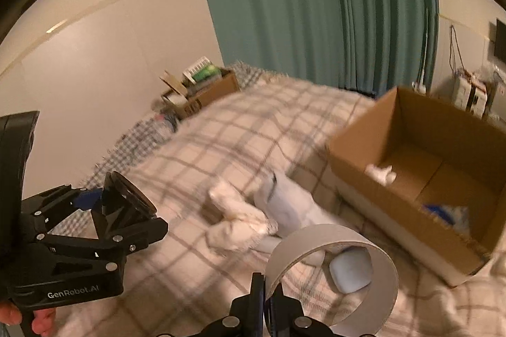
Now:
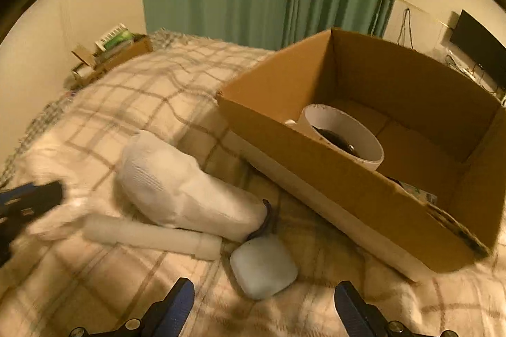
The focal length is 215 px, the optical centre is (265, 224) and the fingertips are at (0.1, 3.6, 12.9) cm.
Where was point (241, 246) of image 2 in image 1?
[337, 256]
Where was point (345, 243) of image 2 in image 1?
[406, 259]
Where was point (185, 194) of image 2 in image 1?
[308, 219]
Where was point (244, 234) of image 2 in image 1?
[341, 248]
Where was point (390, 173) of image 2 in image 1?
[443, 204]
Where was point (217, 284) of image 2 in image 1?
[319, 282]
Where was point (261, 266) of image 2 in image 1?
[350, 271]
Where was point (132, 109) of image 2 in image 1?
[248, 147]
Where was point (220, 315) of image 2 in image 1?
[320, 303]
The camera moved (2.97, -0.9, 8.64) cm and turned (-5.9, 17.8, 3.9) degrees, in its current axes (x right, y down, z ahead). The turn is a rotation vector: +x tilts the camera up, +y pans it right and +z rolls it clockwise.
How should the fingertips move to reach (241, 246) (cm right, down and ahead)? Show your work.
In image 1: (337, 256)
Lens distortion: too large to triangulate
Depth ≈ 18.0 cm
Right of the camera = (x - centre x) · depth / focal length = (241 - 265) · 18.0 / 215 = -2.0 cm
Down from the camera = (y - centre y) · depth / focal length = (246 - 224) · 18.0 / 215 = 1.8 cm
From the fingertips = (right, down, depth) - fingertips = (-2.0, 1.8, 18.0) - (0.1, 3.6, 12.9) = (-2.1, -1.8, 5.1) cm
Would the fingertips close on that exact spot? no
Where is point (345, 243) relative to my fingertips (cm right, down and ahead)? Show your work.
In image 1: (406, 259)
Lens distortion: too large to triangulate
Depth ≈ 18.4 cm
Right of the camera ≈ 7.2 cm
Down from the camera ≈ 1.7 cm
From the fingertips = (right, down, depth) - fingertips = (7.2, 1.7, 18.4) - (0.1, 3.6, 12.9) = (7.1, -1.9, 5.5) cm
Would the fingertips close on that exact spot? no
